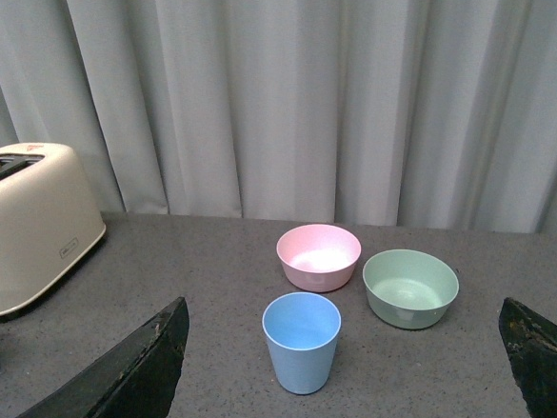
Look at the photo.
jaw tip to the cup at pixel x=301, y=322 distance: 324 mm
